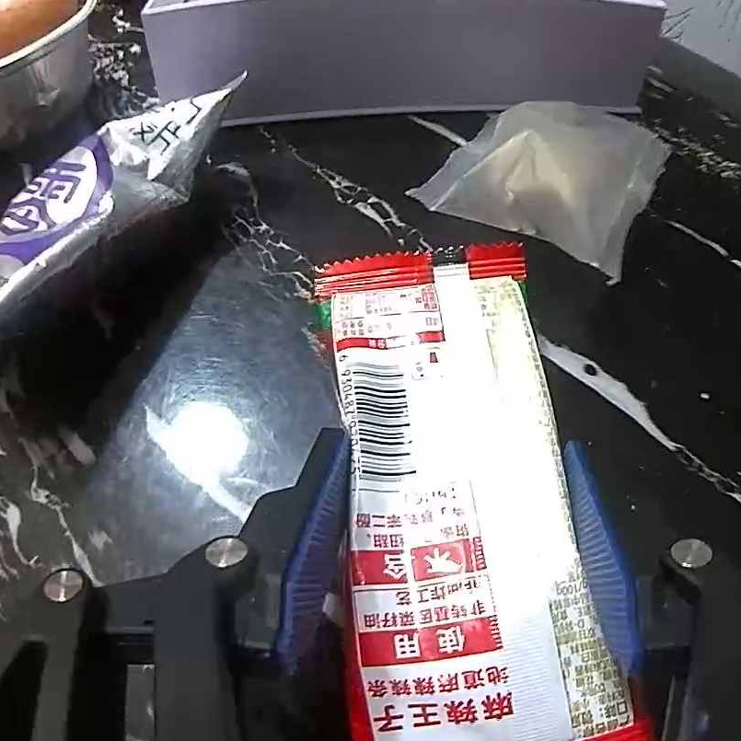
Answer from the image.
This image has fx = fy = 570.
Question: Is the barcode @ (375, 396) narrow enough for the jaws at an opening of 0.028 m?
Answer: yes

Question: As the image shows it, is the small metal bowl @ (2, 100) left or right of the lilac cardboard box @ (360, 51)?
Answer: left

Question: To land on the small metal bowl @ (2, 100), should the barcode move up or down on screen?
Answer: up

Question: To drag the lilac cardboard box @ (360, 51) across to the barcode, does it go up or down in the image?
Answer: down

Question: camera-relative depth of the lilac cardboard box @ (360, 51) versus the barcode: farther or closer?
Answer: farther

